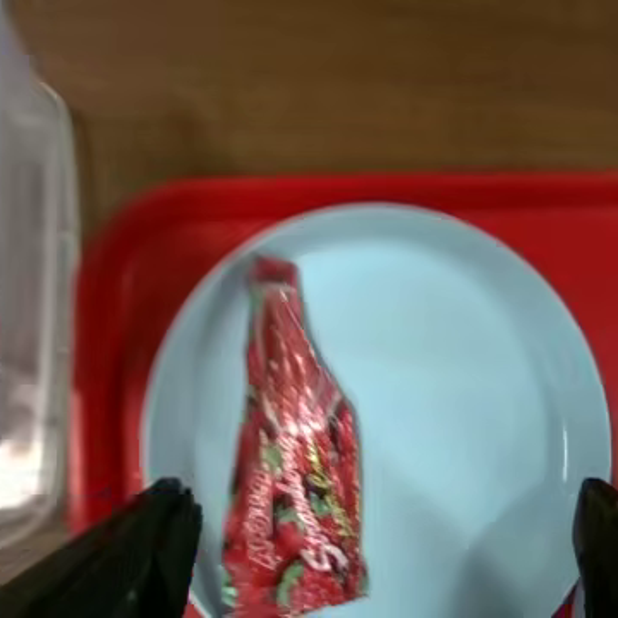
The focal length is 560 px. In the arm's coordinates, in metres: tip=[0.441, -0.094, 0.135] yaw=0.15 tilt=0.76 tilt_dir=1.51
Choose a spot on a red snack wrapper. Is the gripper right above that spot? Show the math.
Red snack wrapper: at (292, 557)
Going straight down, the gripper lands at: (319, 489)
Gap right in the image ~ -0.009 m
Gap up in the image ~ -0.024 m
Image right, in the arm's axes = (cos(yaw), sin(yaw)) = (cos(0.15), sin(0.15)) = (0.989, 0.149)
Image up, in the arm's axes = (-sin(yaw), cos(yaw)) = (-0.149, 0.989)
Move = gap right * image right + gap up * image up = -0.009 * (0.989, 0.149) + (-0.024) * (-0.149, 0.989) = (-0.005, -0.025) m
Goal = tip + move = (0.441, -0.094) + (-0.005, -0.025) = (0.436, -0.119) m
Distance to move = sqrt((-0.005)**2 + (-0.025)**2) = 0.025 m
Lined up (within 0.02 m)? 0.025 >= 0.02, so no
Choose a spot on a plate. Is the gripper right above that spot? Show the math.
Plate: at (445, 332)
Going straight down, the gripper lands at: (319, 489)
Gap right in the image ~ 0.054 m
Gap up in the image ~ 0.067 m
Image right, in the arm's axes = (cos(yaw), sin(yaw)) = (cos(0.15), sin(0.15)) = (0.989, 0.149)
Image up, in the arm's axes = (-sin(yaw), cos(yaw)) = (-0.149, 0.989)
Move = gap right * image right + gap up * image up = 0.054 * (0.989, 0.149) + 0.067 * (-0.149, 0.989) = (0.043, 0.074) m
Goal = tip + move = (0.441, -0.094) + (0.043, 0.074) = (0.484, -0.020) m
Distance to move = sqrt(0.043**2 + 0.074**2) = 0.086 m
Lined up (within 0.02 m)? 0.086 >= 0.02, so no
